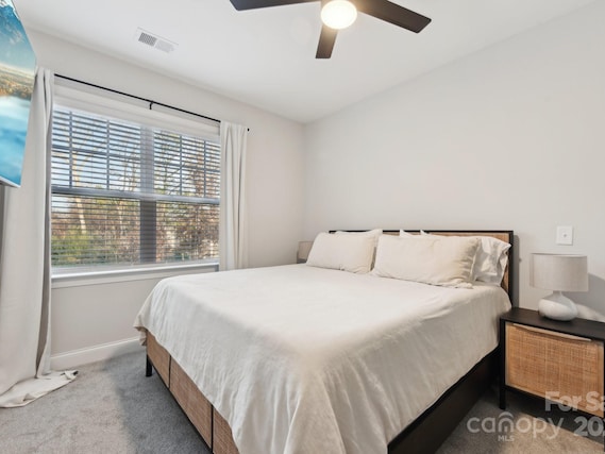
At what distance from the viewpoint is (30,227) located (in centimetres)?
220

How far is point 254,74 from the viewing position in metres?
2.86

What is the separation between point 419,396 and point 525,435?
3.07ft

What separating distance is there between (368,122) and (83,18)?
8.64 ft

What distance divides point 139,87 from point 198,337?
2497mm

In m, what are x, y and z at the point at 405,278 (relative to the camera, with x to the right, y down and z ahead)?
(0.79, 0.39, 2.14)

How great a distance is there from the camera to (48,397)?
202 centimetres

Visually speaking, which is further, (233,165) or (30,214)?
(233,165)

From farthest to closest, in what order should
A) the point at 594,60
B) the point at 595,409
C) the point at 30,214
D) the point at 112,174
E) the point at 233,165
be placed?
the point at 233,165
the point at 112,174
the point at 30,214
the point at 594,60
the point at 595,409

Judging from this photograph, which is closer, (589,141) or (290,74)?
(589,141)

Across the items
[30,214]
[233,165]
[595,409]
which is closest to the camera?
[595,409]

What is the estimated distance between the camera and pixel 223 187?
324cm

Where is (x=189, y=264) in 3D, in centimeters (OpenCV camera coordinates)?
(-121, 40, 315)

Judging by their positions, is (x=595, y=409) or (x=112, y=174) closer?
(x=595, y=409)

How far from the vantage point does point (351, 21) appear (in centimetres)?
164

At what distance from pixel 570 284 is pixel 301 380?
5.65ft

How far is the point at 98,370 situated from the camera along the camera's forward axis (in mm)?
2379

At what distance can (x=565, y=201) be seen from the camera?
6.31 feet

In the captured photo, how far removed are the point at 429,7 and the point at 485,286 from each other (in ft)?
6.43

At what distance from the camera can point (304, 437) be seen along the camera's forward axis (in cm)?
82

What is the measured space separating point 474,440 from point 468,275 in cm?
94

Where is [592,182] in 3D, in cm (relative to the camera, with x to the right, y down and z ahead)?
(194, -30, 182)

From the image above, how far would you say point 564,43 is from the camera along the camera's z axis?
6.36ft
